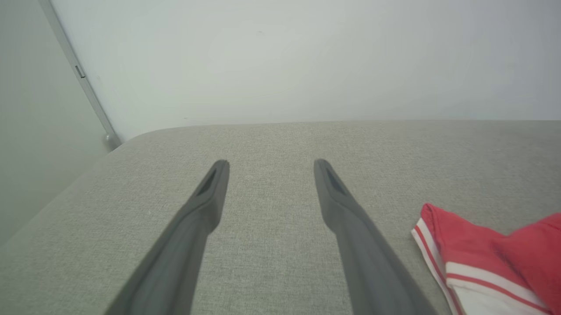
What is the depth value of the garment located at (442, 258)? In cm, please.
16.5
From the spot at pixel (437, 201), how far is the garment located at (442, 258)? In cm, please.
8.8
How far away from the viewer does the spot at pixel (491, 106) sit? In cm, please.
58.6
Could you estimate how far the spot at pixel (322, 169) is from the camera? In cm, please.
9.6
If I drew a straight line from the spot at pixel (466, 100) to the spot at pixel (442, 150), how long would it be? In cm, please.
41.2
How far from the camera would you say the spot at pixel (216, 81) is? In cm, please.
63.9
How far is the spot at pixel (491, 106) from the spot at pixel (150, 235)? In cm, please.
85.2
